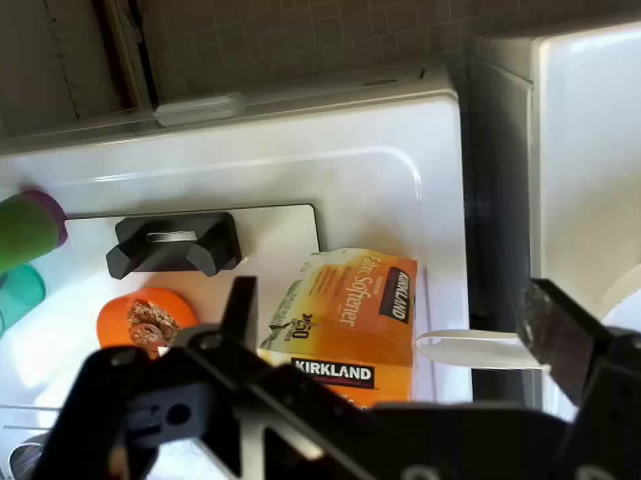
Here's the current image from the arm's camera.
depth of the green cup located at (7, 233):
51.8 cm.
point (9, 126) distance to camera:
101.4 cm.
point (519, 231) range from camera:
57.2 cm.
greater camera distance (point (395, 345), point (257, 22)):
Point (257, 22).
